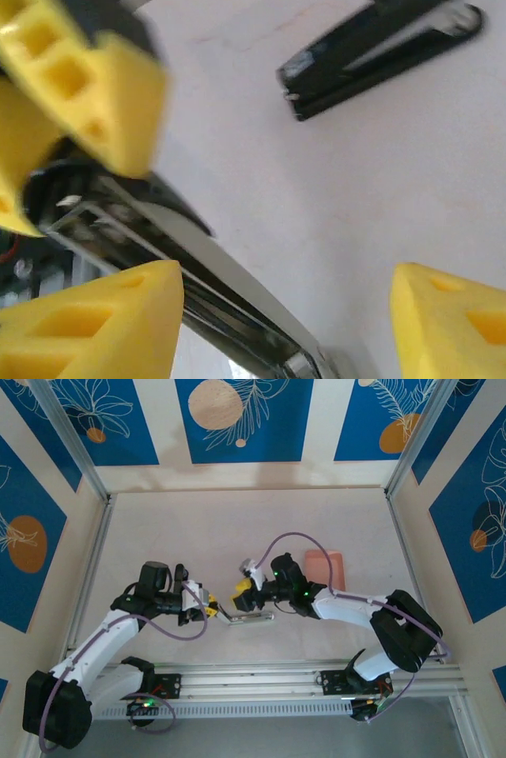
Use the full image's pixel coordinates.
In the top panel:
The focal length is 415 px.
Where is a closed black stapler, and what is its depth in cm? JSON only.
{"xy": [383, 29], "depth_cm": 27.3}
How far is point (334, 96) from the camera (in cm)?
29.9
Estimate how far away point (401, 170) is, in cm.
25.2
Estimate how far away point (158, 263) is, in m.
0.087
